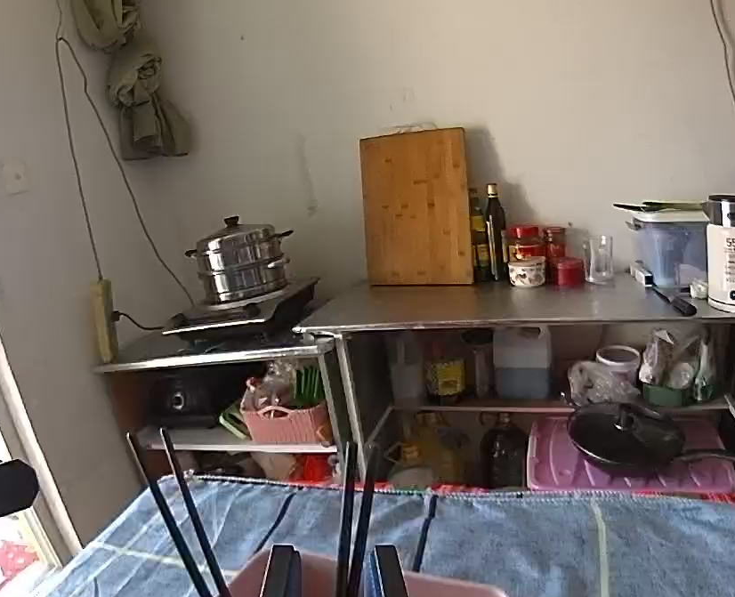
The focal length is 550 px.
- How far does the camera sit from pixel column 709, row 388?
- 1.27 metres
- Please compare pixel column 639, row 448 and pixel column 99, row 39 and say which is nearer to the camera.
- Pixel column 639, row 448
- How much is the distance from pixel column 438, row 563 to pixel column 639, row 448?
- 0.90 metres
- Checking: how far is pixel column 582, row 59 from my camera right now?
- 1.34 metres
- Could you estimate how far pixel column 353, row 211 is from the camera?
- 1.64 metres
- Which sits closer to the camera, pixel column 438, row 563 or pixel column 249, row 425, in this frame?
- Pixel column 438, row 563
